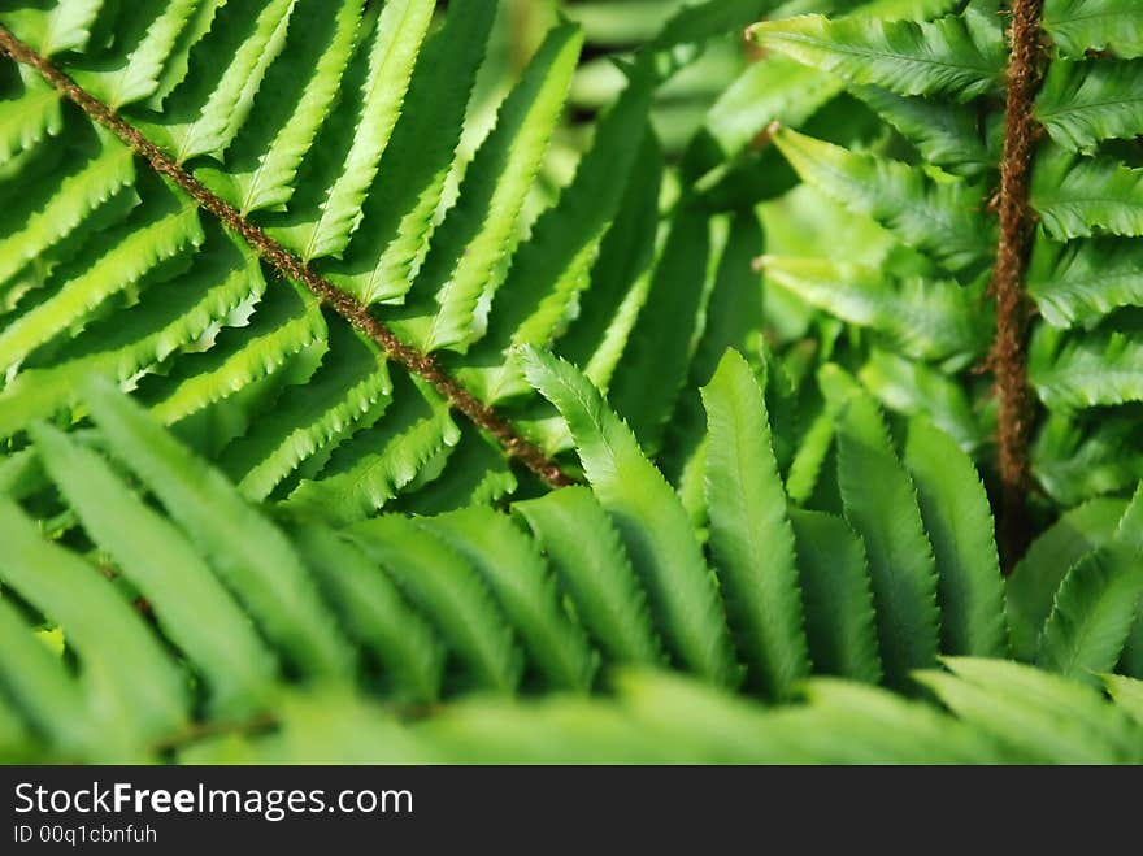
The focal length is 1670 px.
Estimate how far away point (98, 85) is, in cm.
26.9
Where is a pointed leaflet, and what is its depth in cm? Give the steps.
Position in the image: (751, 530)
Endpoints: (728, 351), (779, 696)
Span in the image = sqrt((779 - 728)^2 + (696 - 351)^2) = 349 px
Actual span ≈ 5.2 cm
Depth = focal length * actual span / span in the image = 1670 * 5.2 / 349 = 24.9 cm
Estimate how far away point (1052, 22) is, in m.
0.263
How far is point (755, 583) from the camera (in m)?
0.248
